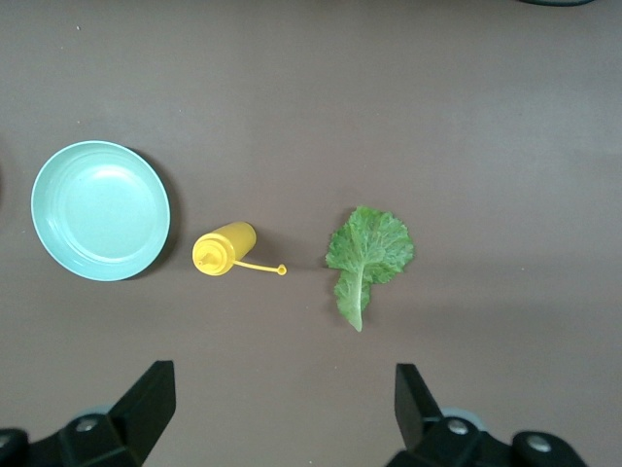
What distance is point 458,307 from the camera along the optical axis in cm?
56.2

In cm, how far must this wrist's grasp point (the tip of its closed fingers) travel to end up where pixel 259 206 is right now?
40.2

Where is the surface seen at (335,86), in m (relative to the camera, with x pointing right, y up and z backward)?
(0.031, 0.206, -0.519)

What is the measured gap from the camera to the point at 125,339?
0.582 metres

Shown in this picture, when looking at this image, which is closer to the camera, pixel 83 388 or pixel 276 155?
pixel 276 155

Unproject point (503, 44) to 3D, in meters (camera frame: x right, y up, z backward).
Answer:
(0.259, 0.259, -0.506)

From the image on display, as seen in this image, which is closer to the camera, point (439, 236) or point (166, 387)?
point (166, 387)

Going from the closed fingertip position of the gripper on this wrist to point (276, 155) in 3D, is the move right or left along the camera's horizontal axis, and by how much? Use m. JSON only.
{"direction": "left", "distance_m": 0.042}

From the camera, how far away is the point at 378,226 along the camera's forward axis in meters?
0.534

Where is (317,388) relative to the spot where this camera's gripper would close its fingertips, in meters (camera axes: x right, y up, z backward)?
(0.017, -0.180, -0.423)

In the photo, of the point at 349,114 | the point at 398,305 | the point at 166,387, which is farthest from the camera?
the point at 398,305

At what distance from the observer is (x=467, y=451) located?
3.71 inches

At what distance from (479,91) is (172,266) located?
1.661 feet

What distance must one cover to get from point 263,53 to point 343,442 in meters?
0.600

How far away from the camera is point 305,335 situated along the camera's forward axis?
574 millimetres

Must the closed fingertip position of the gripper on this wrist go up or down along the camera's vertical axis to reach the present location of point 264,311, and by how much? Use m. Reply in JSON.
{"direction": "down", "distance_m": 0.056}

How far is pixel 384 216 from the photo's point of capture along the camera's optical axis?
535 mm

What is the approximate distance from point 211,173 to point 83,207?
0.195 meters

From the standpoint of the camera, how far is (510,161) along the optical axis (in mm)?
528

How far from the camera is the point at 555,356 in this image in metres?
0.569

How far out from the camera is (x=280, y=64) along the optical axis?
51.7 centimetres

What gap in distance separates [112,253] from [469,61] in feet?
1.896

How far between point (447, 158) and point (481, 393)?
0.366 metres

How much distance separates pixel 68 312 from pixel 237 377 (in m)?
0.281

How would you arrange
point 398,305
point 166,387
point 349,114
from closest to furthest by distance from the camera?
point 166,387
point 349,114
point 398,305

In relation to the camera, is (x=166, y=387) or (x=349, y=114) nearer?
(x=166, y=387)

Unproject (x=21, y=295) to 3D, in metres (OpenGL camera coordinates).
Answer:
(-0.451, -0.093, -0.576)
